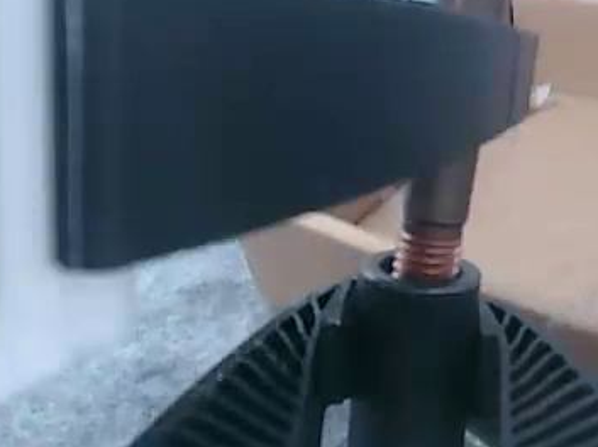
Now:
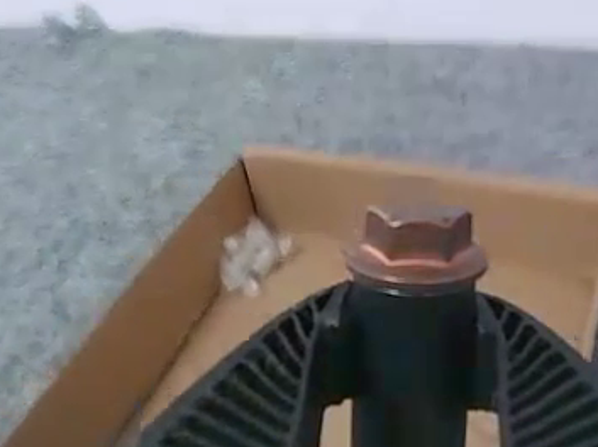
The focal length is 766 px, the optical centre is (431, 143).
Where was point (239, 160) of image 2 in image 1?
[505, 5]
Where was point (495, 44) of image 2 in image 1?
out of view
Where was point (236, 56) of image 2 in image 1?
out of view
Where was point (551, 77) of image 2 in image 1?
out of view
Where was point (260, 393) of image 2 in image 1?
on the gripper
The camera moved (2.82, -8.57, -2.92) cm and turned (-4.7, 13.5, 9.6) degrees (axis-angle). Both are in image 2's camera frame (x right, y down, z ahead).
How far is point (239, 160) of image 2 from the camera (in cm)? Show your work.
Match in image 1: (505, 5)
Lens distortion: small
With the camera's turn undone = (505, 5) rotated by (4.7, -13.5, -9.6) degrees = (294, -58)
Disparity in y = -58 - 160 = -218 px
Pixels from centre = -58 - 143 = -201 px
Depth = (focal length · move down - pixels from centre · move ahead) / disparity = (766 · (-8.57) - (-201) · (-2.92)) / (-218) = (-6564.62 - 586.92) / (-218) = -7151.54 / (-218) = 32.8 cm
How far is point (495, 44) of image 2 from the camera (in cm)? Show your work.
Match in image 1: out of view, so can't triangulate
Estimated depth ≈ 44.0 cm
